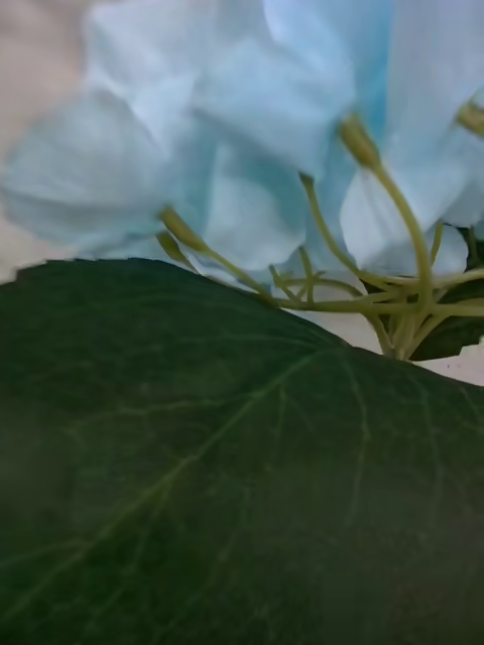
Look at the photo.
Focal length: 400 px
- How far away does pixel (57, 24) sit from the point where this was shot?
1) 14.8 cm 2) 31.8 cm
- 1
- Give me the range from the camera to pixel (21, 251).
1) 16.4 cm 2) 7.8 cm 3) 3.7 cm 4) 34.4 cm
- 1
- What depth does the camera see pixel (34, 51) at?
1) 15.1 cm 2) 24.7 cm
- 1
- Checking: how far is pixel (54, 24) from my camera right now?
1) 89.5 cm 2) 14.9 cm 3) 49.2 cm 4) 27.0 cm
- 2
